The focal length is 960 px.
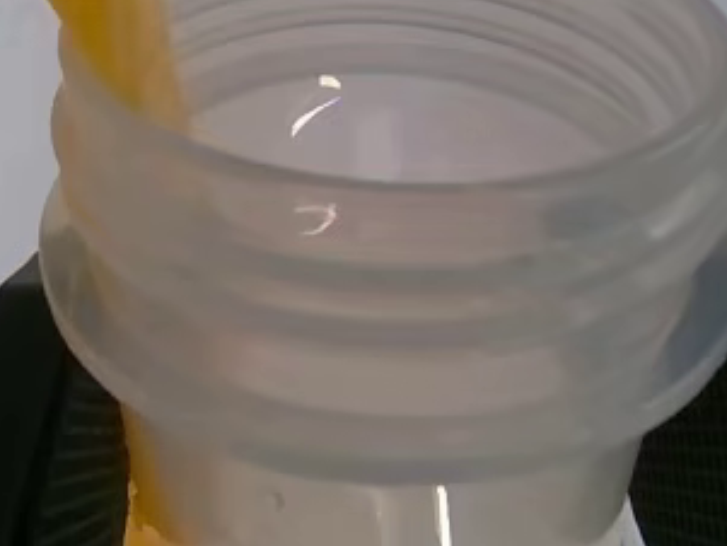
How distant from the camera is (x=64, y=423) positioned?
65 millimetres

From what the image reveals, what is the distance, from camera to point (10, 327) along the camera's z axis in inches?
2.79

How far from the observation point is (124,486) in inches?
3.09

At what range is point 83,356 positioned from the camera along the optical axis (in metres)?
0.070

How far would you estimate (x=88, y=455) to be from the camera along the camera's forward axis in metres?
0.068

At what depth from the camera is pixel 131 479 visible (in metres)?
0.079

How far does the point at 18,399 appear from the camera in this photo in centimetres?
6.6
